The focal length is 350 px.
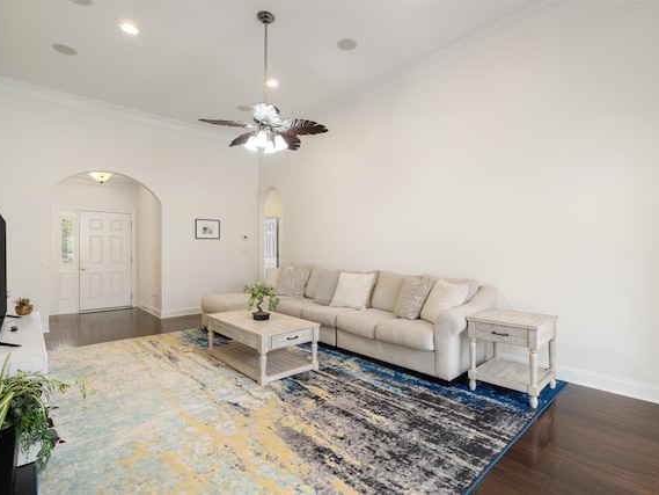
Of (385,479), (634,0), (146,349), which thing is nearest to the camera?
(385,479)

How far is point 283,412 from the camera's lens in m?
2.65

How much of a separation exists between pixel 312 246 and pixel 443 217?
2449 millimetres

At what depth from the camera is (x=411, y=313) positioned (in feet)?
11.8

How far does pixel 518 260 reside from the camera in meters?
3.47

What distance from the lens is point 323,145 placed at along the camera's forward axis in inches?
223

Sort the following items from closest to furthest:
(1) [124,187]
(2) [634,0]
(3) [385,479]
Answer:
1. (3) [385,479]
2. (2) [634,0]
3. (1) [124,187]

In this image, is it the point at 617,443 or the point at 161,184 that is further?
the point at 161,184

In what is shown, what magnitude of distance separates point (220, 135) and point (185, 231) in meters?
1.95

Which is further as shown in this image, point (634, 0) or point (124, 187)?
point (124, 187)

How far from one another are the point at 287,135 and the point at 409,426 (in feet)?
8.62

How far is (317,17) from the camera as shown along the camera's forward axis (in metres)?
3.32

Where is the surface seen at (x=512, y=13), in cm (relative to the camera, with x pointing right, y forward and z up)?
(175, 330, 223)

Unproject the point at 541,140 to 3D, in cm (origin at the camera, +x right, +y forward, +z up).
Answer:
(204, 331, 102)

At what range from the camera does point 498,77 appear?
3.61 meters

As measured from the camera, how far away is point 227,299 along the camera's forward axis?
485 centimetres

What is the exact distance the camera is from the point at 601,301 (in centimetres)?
297

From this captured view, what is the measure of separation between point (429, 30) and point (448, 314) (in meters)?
2.85

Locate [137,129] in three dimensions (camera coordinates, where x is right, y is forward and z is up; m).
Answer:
(-3.13, 5.77, 1.92)

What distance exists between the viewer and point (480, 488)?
1.79 meters

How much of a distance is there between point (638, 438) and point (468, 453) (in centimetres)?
118

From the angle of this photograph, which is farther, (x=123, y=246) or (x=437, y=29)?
(x=123, y=246)

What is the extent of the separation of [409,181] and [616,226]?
219cm
